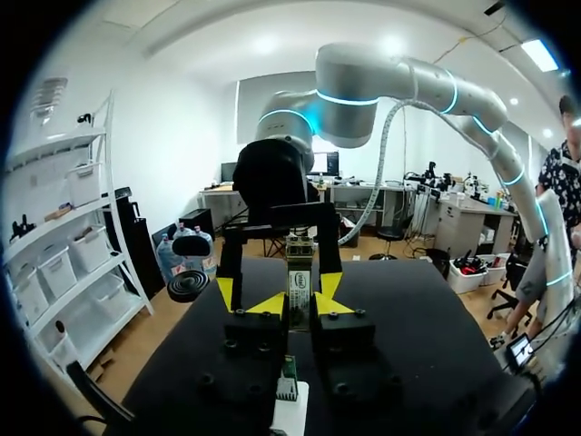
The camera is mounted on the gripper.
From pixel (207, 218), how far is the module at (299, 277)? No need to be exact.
About 257 centimeters apart.
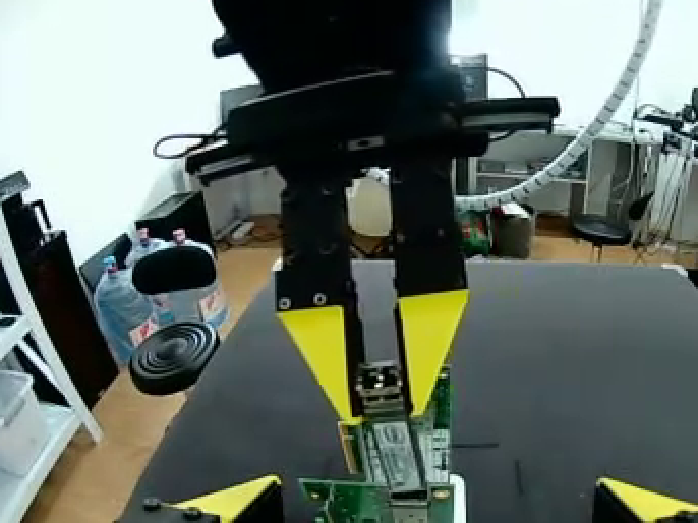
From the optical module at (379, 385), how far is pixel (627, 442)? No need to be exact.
About 31 centimeters apart.
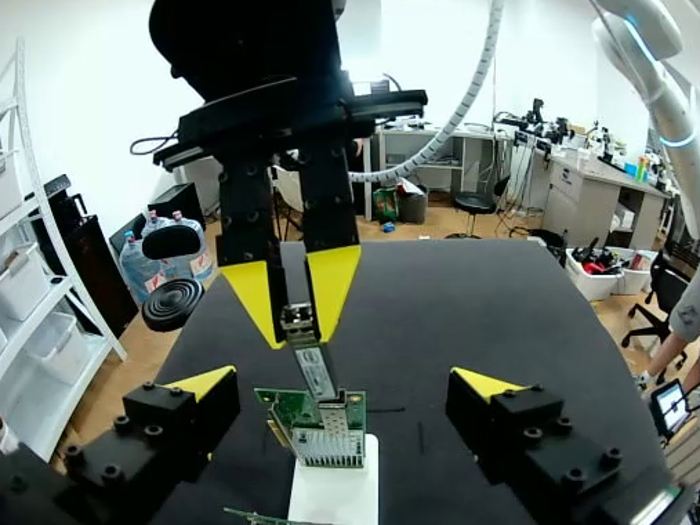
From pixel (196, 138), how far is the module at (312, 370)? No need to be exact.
About 13 centimeters apart.
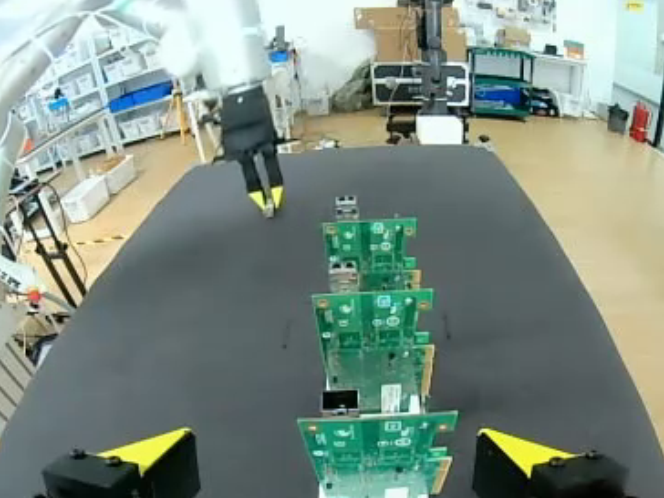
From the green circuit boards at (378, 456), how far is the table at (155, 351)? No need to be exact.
About 31 centimeters apart.
